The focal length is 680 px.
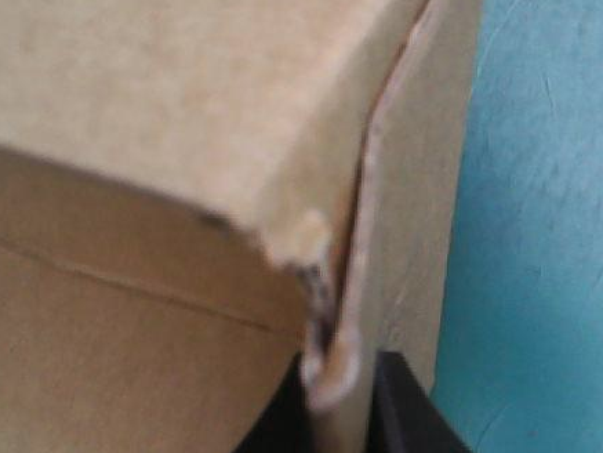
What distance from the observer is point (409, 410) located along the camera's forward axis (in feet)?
0.312

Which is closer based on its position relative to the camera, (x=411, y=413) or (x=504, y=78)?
(x=411, y=413)

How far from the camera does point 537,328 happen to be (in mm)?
240

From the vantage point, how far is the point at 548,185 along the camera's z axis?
24.2 centimetres

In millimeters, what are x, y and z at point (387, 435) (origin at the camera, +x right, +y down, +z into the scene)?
(11, 28, 90)

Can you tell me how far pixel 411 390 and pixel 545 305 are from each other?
155 mm

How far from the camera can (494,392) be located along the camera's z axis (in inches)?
9.54

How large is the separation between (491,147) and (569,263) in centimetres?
5.0

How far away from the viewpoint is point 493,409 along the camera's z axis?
0.242m

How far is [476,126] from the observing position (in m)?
0.251

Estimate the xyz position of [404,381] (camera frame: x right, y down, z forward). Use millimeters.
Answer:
(16, 24, 105)

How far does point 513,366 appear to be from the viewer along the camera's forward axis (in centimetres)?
24.1

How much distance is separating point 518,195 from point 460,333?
0.055 meters

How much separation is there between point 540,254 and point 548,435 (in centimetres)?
6.3

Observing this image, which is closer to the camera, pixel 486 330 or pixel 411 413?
pixel 411 413

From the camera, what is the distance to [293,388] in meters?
0.102

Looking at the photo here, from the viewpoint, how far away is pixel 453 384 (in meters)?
0.247

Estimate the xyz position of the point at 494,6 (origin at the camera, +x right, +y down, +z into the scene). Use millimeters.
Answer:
(72, -82, 252)

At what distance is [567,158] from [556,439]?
0.099 m

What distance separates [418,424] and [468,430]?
165 millimetres
